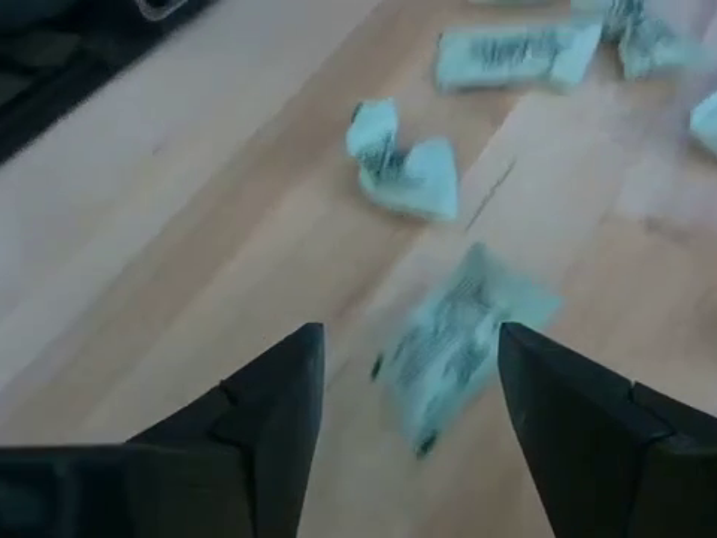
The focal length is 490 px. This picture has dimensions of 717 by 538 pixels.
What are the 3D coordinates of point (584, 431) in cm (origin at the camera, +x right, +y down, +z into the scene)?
(3.4, 2.5, 7.3)

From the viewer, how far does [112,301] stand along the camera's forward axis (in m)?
0.146

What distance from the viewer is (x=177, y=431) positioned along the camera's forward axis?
0.063 meters

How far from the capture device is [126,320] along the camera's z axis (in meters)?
0.143

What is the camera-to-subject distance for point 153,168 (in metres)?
0.170

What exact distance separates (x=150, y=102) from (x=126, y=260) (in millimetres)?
70

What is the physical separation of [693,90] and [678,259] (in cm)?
7.6

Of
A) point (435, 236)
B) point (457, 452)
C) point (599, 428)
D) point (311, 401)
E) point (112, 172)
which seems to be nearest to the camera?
point (599, 428)

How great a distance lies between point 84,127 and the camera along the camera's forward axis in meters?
0.182

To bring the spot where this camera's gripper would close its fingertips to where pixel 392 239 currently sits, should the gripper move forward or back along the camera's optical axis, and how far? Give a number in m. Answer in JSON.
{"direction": "forward", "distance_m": 0.042}

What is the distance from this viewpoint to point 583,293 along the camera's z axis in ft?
0.453

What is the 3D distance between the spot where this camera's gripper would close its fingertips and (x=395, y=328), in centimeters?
2.8

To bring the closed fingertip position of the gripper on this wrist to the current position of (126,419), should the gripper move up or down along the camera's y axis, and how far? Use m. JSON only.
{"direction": "down", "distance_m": 0.021}

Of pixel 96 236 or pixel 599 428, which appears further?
pixel 96 236

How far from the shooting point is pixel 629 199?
15.3 centimetres

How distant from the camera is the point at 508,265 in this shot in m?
0.144

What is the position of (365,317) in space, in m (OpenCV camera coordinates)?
(0.002, 0.014, 0.139)

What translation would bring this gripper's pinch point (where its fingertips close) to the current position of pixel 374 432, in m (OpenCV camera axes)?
(-0.010, 0.024, 0.015)

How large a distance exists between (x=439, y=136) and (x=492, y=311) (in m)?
0.069

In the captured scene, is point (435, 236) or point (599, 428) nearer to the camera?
point (599, 428)

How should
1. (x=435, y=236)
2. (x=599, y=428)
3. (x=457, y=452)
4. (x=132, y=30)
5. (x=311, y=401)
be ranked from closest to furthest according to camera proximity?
(x=599, y=428), (x=311, y=401), (x=457, y=452), (x=435, y=236), (x=132, y=30)

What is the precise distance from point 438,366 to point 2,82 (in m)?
0.483

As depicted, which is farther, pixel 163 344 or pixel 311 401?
pixel 163 344

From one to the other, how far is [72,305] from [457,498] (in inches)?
4.75

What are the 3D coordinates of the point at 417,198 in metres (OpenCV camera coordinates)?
(0.018, -0.022, 0.151)

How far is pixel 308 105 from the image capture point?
0.181 metres

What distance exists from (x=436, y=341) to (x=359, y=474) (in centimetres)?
3.8
